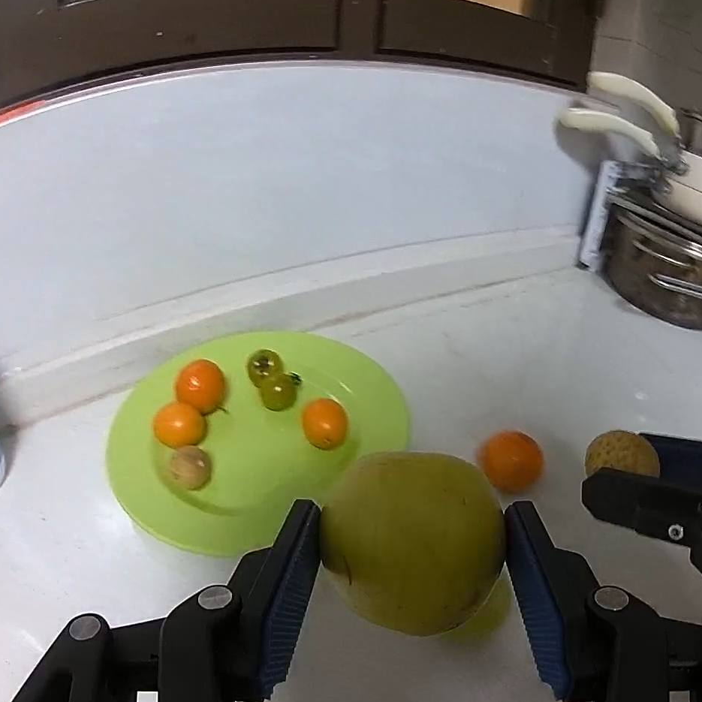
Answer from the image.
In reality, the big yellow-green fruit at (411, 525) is 0.045 metres wide.
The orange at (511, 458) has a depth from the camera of 0.288 metres.
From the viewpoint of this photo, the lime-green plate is 0.300 metres away.
